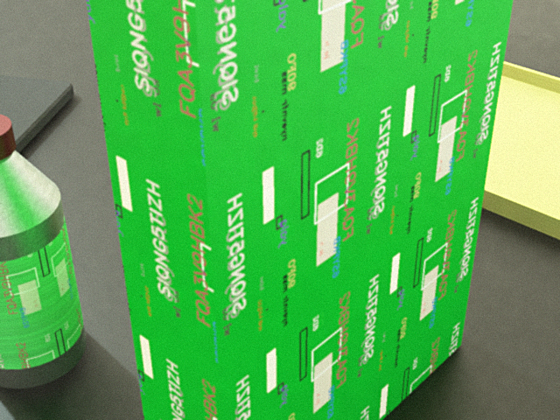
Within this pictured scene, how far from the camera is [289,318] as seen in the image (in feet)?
1.142

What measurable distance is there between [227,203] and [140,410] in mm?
221

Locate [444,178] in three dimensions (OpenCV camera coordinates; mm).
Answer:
(78, -15, 407)

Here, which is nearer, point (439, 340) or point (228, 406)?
point (228, 406)

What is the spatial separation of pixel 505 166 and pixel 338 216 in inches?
14.31

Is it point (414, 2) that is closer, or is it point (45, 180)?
point (414, 2)

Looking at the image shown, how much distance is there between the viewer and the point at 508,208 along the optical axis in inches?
24.26

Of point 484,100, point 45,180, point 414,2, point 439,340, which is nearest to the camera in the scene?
point 414,2

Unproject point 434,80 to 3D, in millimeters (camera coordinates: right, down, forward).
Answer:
(66, -55, 364)

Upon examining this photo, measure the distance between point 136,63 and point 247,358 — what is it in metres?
0.126

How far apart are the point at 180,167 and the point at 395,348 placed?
0.201m

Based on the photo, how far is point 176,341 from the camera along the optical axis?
336 mm

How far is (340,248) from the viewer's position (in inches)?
14.10

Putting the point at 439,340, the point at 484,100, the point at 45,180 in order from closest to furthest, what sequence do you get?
the point at 484,100 < the point at 45,180 < the point at 439,340

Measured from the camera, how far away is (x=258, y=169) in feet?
0.967

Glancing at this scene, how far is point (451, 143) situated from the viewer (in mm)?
399

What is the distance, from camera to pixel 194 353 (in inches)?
13.00

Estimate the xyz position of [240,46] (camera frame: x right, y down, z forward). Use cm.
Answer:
(-1.2, -5.0, 26.4)

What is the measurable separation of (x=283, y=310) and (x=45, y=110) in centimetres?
46.3

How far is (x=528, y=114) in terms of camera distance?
29.39 inches

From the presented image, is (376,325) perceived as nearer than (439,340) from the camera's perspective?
Yes

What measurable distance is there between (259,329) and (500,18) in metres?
0.180

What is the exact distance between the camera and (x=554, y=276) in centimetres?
56.4
